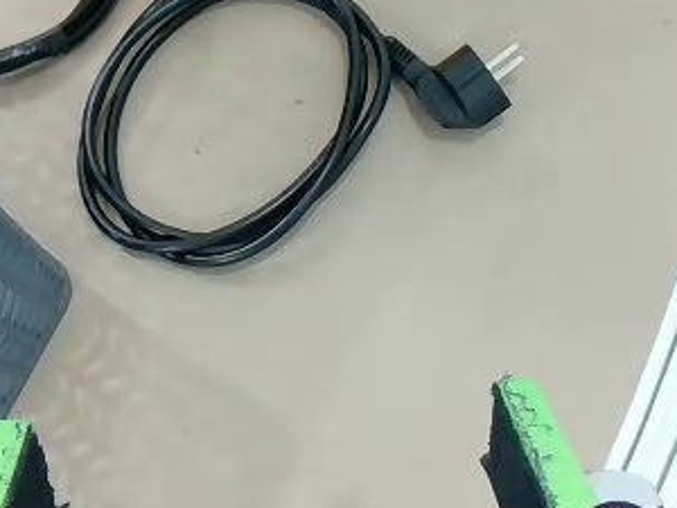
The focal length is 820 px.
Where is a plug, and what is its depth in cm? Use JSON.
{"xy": [461, 95], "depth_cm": 36.9}
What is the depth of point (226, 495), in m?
0.347
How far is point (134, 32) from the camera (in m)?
0.405
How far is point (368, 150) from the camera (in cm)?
39.2
